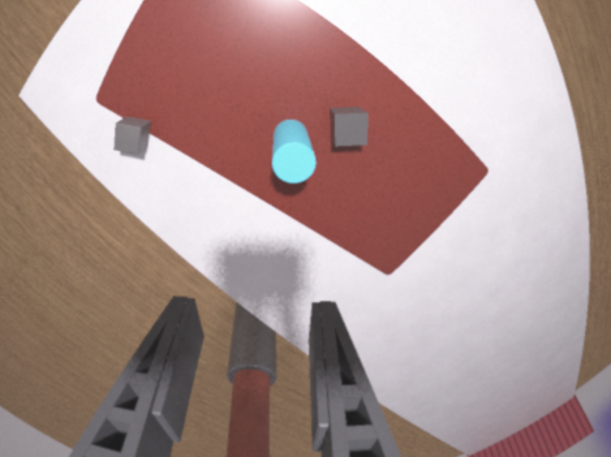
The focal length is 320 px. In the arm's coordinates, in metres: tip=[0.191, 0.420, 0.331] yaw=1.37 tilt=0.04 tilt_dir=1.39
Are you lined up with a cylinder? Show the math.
Cylinder: pixel (292, 152)
Spot straight below the gripper: (271, 116)
Gap right in the picture ≈ 0.020 m
Gap up in the picture ≈ -0.011 m
Picture right, in the arm's axes = (cos(yaw), sin(yaw)) = (cos(1.37), sin(1.37)) = (0.199, 0.980)
Picture up, in the arm's axes = (-sin(yaw), cos(yaw)) = (-0.980, 0.199)
Move = gap right × picture right + gap up × picture up = 0.020 × (0.199, 0.980) + (-0.011) × (-0.980, 0.199) = (0.015, 0.017) m
Goal = tip + move = (0.191, 0.420) + (0.015, 0.017) = (0.206, 0.437) m
Distance to move = √(0.015² + 0.017²) = 0.023 m
Lined up (within 0.02 m)? 0.023 ≥ 0.02, so no
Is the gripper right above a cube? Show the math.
Cube: pixel (348, 125)
Spot straight below the gripper: (271, 116)
Gap right in the picture ≈ 0.075 m
Gap up in the picture ≈ 0.000 m
Picture right, in the arm's axes = (cos(yaw), sin(yaw)) = (cos(1.37), sin(1.37)) = (0.199, 0.980)
Picture up, in the arm's axes = (-sin(yaw), cos(yaw)) = (-0.980, 0.199)
Move = gap right × picture right + gap up × picture up = 0.075 × (0.199, 0.980) + 0.000 × (-0.980, 0.199) = (0.015, 0.073) m
Goal = tip + move = (0.191, 0.420) + (0.015, 0.073) = (0.206, 0.493) m
Distance to move = √(0.015² + 0.073²) = 0.075 m
Lined up (within 0.02 m)? 0.075 ≥ 0.02, so no
